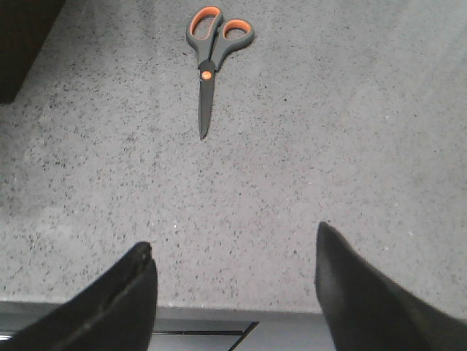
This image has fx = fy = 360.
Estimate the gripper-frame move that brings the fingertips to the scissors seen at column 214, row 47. 24 millimetres left, 54 millimetres up and 336 millimetres forward.
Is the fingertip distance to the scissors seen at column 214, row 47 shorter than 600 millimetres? Yes.
